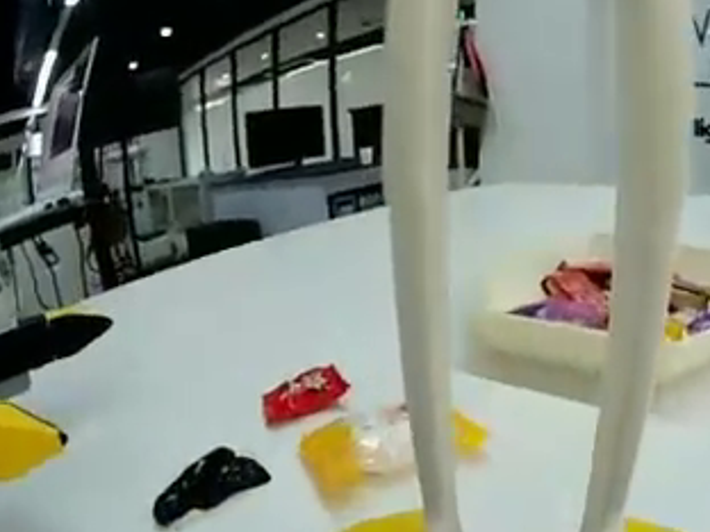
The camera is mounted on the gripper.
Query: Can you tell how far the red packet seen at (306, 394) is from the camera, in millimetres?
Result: Estimated at 236mm.
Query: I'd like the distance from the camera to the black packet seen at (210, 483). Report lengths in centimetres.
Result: About 17.9cm from the camera.
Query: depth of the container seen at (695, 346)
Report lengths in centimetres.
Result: The camera is 17.4cm from the container seen at (695, 346).
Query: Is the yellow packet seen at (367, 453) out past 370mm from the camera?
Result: no
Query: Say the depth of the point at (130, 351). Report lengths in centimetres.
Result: It's 36.5cm away.
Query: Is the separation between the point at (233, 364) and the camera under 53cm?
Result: yes
